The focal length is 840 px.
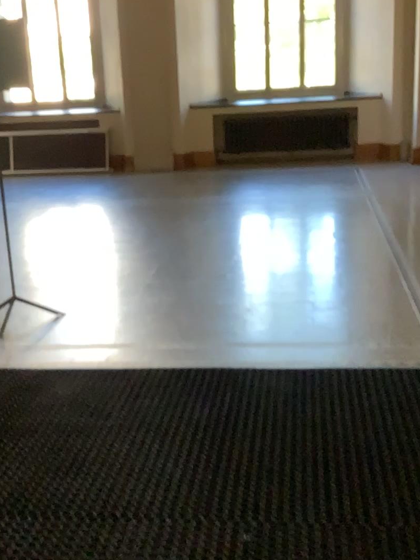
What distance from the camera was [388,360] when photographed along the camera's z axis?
429 cm

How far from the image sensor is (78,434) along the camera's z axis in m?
3.55

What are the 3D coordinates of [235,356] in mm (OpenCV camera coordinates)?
(135, 400, 4397)

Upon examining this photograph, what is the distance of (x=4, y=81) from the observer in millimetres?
4923

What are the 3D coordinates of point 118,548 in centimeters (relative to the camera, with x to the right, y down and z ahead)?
(-30, 86, 267)

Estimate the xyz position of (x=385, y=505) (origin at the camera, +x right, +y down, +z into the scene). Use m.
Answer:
(0.60, 0.77, 2.88)

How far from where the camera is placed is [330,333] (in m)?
4.69

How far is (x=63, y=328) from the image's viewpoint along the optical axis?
493 centimetres

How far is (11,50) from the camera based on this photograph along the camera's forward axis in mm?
4885

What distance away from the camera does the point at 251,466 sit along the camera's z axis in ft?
10.5

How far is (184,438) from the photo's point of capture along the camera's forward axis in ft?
11.4

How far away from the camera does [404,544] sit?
104 inches
